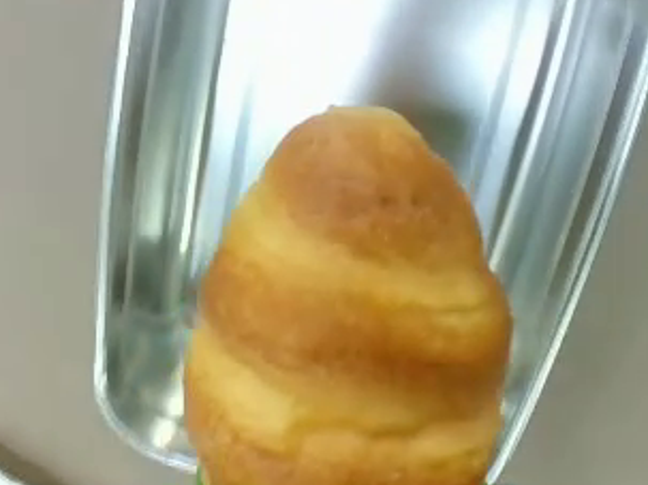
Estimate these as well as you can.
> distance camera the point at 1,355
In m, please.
roughly 0.29 m
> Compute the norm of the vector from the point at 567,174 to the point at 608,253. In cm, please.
roughly 5 cm
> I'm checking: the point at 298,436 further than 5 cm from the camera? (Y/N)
Y
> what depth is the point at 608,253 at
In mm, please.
roughly 250 mm
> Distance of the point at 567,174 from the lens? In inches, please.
roughly 8 in
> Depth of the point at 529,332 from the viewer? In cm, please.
roughly 22 cm
